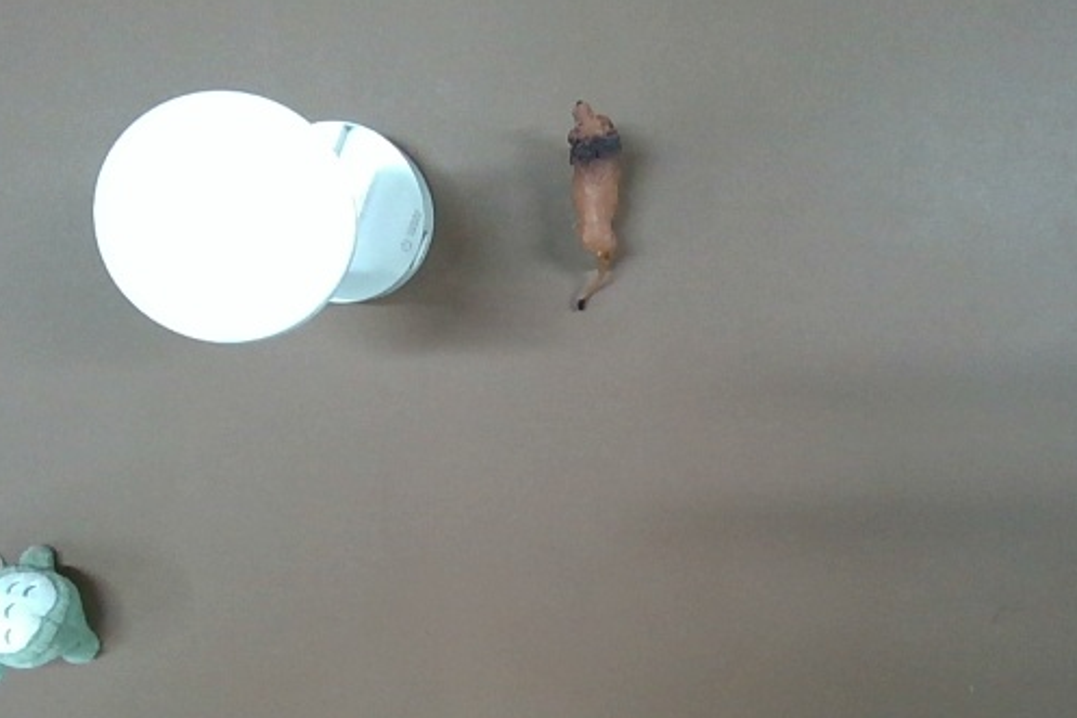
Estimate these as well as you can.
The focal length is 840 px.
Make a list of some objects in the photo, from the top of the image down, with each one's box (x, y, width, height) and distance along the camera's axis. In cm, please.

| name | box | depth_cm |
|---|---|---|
| white round lamp | [93, 91, 340, 252] | 38.4 |
| brown animal figurine | [568, 100, 54, 210] | 51.6 |

